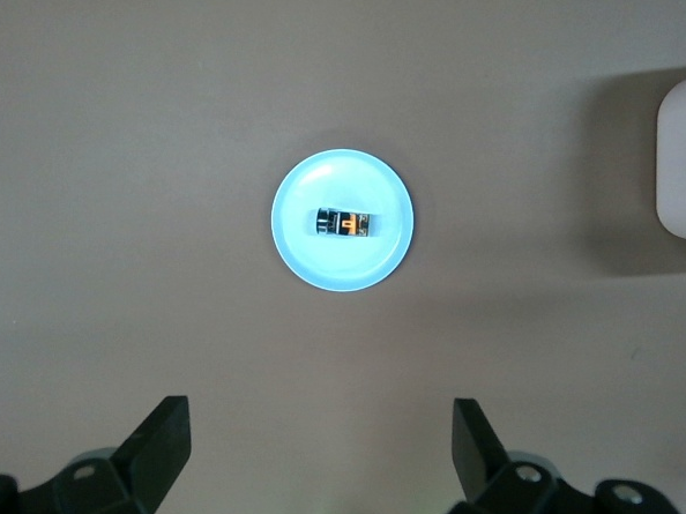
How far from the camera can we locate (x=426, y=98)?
0.569 metres

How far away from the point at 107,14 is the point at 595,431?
2.853ft

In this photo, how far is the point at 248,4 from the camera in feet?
1.866

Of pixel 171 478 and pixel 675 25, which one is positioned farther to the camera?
pixel 675 25

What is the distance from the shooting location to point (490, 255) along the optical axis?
59.3 cm

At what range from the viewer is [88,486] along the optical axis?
0.331 ft

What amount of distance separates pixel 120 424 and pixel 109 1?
0.594m

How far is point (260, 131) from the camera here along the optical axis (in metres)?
0.592

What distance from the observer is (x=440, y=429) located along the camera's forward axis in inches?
25.02

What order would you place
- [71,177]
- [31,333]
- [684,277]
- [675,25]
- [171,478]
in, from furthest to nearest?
[31,333] > [71,177] > [684,277] > [675,25] > [171,478]

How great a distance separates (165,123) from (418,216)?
1.185ft

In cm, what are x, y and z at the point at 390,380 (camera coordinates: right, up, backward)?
(6.8, -17.4, -63.0)

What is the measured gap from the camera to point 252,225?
0.613 meters

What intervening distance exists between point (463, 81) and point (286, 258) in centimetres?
32.2

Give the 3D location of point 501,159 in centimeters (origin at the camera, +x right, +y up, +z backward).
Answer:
(20.5, 12.5, -57.3)

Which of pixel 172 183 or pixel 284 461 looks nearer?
pixel 172 183

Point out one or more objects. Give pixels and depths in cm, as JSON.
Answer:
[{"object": "blue plate", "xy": [344, 267], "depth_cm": 60.9}, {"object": "orange switch", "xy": [345, 223], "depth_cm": 56.5}]

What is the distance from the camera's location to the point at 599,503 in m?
0.096
